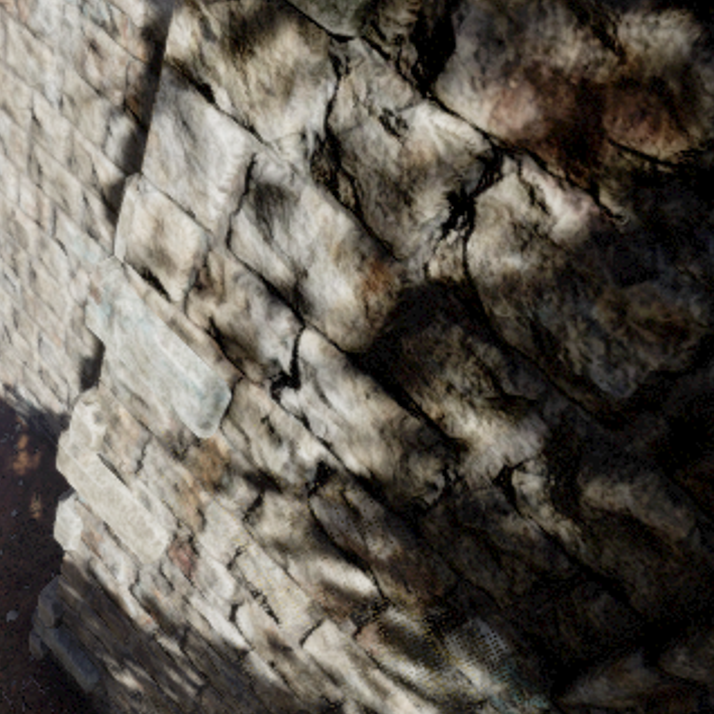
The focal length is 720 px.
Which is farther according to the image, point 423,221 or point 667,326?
point 423,221

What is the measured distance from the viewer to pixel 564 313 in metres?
1.56

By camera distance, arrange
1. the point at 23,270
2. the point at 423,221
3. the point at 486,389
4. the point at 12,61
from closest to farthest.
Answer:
the point at 423,221
the point at 486,389
the point at 12,61
the point at 23,270

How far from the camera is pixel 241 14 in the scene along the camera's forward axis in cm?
159

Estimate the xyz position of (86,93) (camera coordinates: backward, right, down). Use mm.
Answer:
(-4151, -1680, -1639)

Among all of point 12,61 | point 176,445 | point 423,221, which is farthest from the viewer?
point 12,61

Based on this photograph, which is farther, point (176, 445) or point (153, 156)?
point (176, 445)

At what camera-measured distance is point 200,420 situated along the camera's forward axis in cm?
264

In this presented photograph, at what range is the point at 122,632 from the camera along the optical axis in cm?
479

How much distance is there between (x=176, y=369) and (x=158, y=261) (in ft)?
1.35

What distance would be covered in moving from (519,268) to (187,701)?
13.4 feet

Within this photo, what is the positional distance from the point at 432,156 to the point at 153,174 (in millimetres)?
990

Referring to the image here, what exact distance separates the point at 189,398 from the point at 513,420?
1251mm

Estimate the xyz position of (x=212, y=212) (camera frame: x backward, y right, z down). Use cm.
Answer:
(-205, -43, -43)

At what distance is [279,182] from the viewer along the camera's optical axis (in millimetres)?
1827

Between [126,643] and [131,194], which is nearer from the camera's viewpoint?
[131,194]

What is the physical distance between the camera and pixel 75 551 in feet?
14.9

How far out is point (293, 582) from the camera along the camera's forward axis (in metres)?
2.99

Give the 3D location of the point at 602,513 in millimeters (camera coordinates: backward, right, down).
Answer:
(-1826, 575, 351)

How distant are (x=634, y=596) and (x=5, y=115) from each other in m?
4.90

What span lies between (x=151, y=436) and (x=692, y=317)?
228 cm

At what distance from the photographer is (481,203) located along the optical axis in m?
1.52

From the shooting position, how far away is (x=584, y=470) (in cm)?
178
